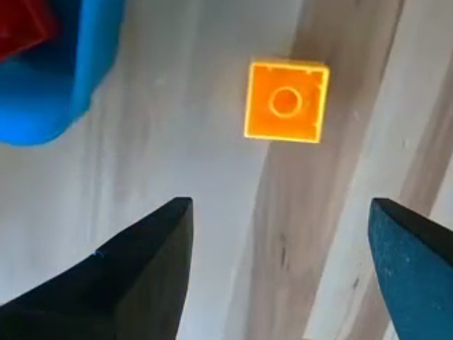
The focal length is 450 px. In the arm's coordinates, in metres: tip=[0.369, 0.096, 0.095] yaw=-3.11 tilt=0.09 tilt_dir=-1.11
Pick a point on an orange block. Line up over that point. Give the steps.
Orange block: at (285, 102)
Where the gripper would land: (279, 132)
Gap right in the picture ≈ 0.002 m
Gap up in the picture ≈ 0.014 m
Picture right, in the arm's axes = (cos(yaw), sin(yaw)) = (cos(-3.11), sin(-3.11)) = (-1.000, -0.032)
Picture up, in the arm's axes = (-sin(yaw), cos(yaw)) = (0.032, -1.000)
Move = gap right × picture right + gap up × picture up = 0.002 × (-1.000, -0.032) + 0.014 × (0.032, -1.000) = (-0.002, -0.014) m
Target = tip + move = (0.369, 0.096) + (-0.002, -0.014) = (0.367, 0.082) m
Length of the move = √((-0.002)² + (-0.014)²) = 0.014 m
Already lined up (within 0.02 m)? 0.014 < 0.02, so yes
